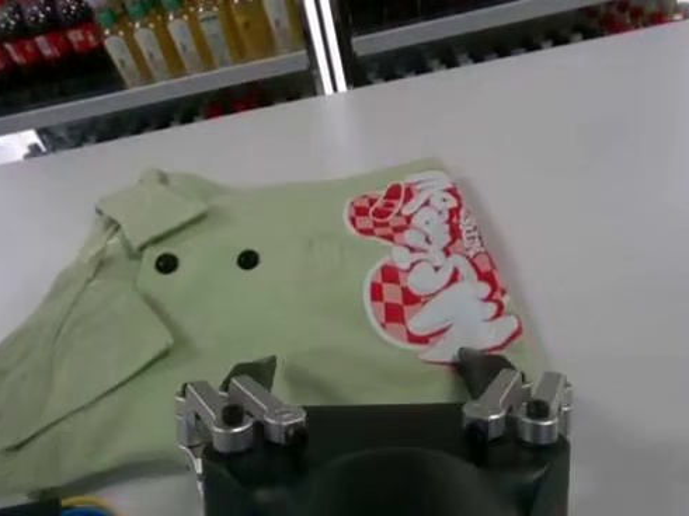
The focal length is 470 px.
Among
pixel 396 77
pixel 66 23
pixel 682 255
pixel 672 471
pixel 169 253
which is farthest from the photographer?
pixel 396 77

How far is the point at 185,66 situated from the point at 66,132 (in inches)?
20.76

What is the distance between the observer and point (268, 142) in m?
0.50

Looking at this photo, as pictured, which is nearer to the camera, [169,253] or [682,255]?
[682,255]

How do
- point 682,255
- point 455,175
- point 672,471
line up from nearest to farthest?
point 672,471
point 682,255
point 455,175

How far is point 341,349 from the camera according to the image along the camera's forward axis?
0.25 m

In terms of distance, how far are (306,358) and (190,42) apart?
0.99 m

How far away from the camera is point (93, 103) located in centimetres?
108.0

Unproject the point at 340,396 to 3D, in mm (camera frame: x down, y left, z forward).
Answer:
(75, 2, 253)

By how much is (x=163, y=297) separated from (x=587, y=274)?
0.849 feet

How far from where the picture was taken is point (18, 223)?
1.547 ft

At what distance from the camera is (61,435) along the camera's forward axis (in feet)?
0.79

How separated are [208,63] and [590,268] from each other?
101.5 centimetres

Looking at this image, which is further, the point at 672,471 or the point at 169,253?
the point at 169,253

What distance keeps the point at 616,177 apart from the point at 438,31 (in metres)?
0.80

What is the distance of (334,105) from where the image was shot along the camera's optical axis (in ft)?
1.75

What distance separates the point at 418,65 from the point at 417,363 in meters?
1.14

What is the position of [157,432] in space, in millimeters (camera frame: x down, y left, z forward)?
(87, 93, 233)

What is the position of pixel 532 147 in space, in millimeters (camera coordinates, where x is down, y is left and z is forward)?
(-92, -157, 383)

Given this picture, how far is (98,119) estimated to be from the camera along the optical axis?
1.33m

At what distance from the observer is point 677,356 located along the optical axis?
21.3 centimetres

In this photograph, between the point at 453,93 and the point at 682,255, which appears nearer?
the point at 682,255

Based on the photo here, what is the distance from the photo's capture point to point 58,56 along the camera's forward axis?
1046 mm
